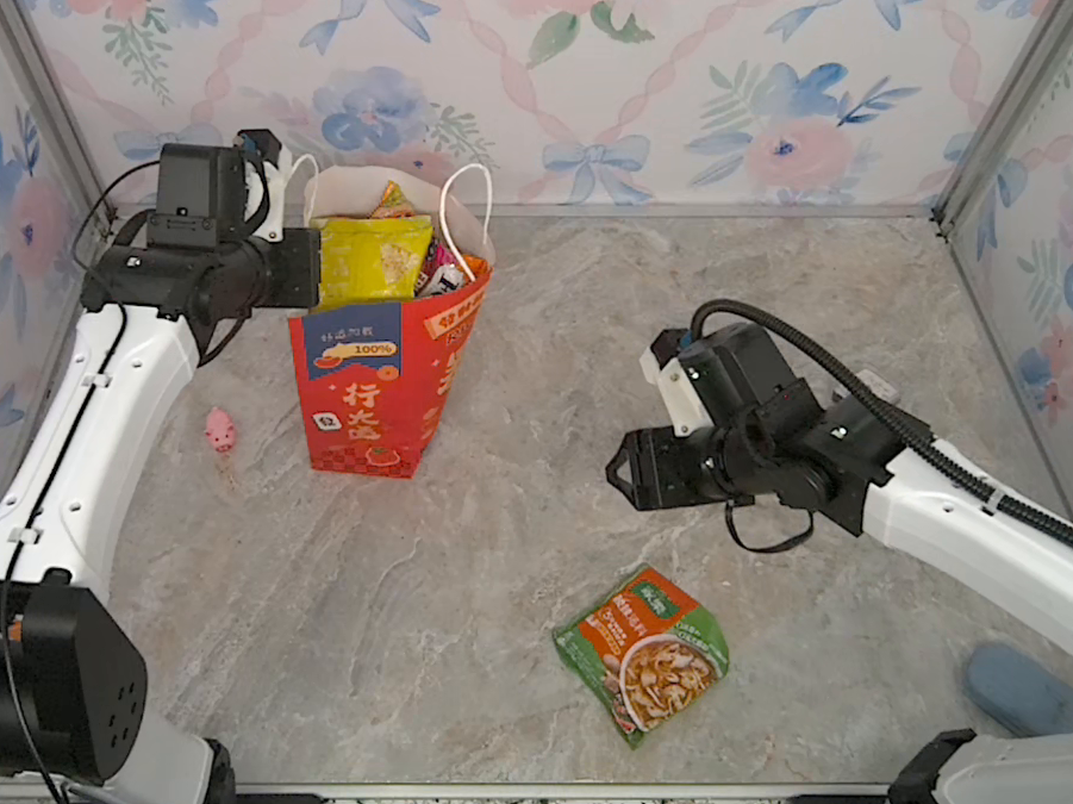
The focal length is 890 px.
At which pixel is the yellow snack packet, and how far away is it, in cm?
(363, 260), 86.5 cm
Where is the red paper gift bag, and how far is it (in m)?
(380, 380), 0.858 m
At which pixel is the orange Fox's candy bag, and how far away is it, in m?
(440, 272), 0.875 m
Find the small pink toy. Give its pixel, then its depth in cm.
(220, 429), 98.7 cm
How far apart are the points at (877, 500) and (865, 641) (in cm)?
40.6
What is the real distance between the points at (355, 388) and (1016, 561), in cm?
56.0
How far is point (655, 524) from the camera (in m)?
0.94
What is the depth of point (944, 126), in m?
1.16
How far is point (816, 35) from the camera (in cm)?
105.6
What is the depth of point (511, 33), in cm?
106.3
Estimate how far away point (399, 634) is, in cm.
87.2
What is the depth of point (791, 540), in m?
0.67
